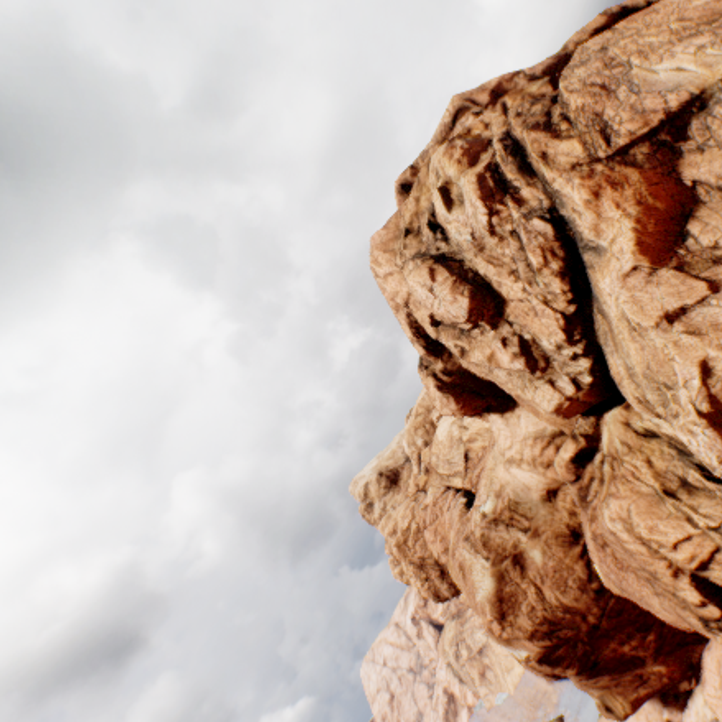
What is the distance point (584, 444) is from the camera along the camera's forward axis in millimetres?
20828

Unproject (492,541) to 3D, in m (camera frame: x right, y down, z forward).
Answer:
(7.31, 9.39, 28.25)

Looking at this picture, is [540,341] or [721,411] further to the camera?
[540,341]

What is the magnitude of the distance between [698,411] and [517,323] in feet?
23.2

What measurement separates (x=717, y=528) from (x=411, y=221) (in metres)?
16.8

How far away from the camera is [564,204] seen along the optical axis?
17.2m

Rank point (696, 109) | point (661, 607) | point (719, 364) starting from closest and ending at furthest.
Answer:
point (719, 364) < point (696, 109) < point (661, 607)

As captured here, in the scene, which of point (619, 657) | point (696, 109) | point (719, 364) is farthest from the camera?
point (619, 657)

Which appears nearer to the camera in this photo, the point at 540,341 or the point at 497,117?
the point at 540,341

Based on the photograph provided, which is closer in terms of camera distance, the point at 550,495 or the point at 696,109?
the point at 696,109

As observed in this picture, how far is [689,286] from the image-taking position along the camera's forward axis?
48.5ft

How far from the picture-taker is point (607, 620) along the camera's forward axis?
27.9 m

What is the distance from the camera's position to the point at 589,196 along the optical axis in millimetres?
16268

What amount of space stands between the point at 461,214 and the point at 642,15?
11253 millimetres

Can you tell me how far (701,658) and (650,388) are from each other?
76.4 ft

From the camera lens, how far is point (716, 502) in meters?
15.9

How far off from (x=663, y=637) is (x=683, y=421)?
21.5 meters

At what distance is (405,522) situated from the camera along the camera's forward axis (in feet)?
237

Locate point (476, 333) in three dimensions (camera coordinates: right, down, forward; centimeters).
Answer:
(479, -118, 2048)

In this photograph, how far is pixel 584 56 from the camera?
793 inches

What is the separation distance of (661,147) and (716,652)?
26.1m

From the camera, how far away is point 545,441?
25.5m

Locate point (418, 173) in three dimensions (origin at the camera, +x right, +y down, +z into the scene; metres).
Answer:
(3.56, -10.48, 28.34)
